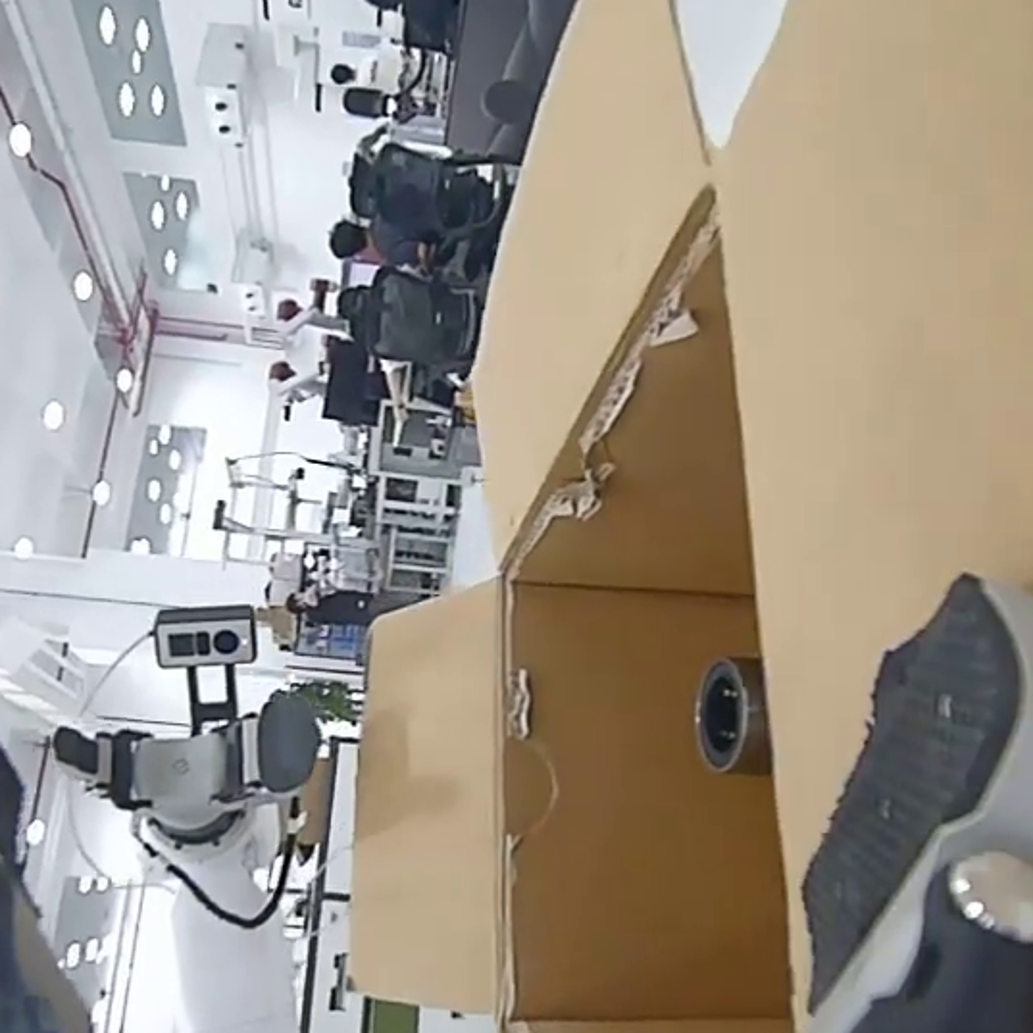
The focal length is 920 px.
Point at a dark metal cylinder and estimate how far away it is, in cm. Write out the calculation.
Pixel: (730, 714)
Edge pixels: (732, 656), (732, 772)
Size in pixels = 772 - 656 = 116 px
Physical size ≈ 5.4 cm
Distance = focal length × physical size / size in pixels = 920 × 5.4 / 116 = 42.8 cm
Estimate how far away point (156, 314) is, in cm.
716.1
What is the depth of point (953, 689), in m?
0.09
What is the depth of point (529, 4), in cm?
381.2
